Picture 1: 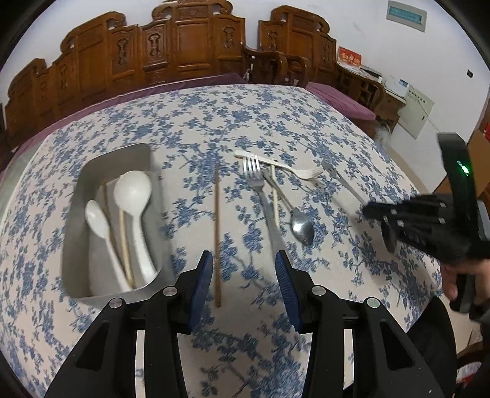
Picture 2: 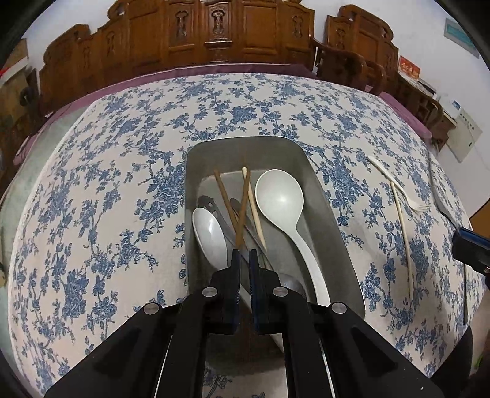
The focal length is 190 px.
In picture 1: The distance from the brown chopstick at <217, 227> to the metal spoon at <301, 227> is 4.3 in.
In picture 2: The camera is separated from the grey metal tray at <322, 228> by 6.8 in.
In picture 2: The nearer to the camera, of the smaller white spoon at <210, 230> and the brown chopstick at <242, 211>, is the smaller white spoon.
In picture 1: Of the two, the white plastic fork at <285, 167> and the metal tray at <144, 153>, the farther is the white plastic fork.
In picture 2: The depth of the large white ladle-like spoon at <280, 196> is 7.7 in.
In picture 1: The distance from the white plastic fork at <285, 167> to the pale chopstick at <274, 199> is 2.9 in.
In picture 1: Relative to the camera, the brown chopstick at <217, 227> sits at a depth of 9.0 in.
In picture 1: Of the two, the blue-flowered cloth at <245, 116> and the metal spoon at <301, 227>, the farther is the blue-flowered cloth.
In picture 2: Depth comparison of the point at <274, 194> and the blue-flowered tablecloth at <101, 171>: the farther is the blue-flowered tablecloth at <101, 171>.
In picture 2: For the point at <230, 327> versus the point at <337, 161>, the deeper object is the point at <337, 161>.
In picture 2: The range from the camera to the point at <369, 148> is 11.7 in.
